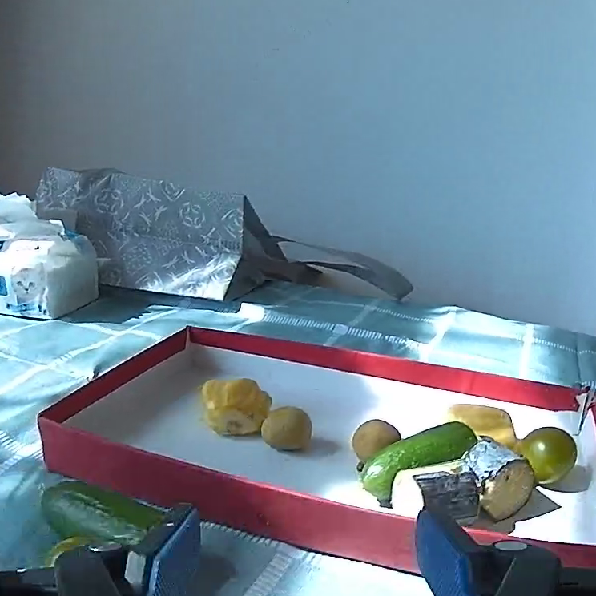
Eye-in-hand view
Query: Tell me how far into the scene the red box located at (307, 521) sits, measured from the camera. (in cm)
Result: 26.7
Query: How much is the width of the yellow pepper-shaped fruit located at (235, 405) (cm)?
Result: 4.1
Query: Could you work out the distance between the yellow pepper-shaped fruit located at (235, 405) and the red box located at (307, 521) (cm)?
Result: 11.7
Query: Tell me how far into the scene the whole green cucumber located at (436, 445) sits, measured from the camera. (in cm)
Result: 31.6
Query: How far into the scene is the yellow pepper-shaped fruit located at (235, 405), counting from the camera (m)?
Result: 0.364
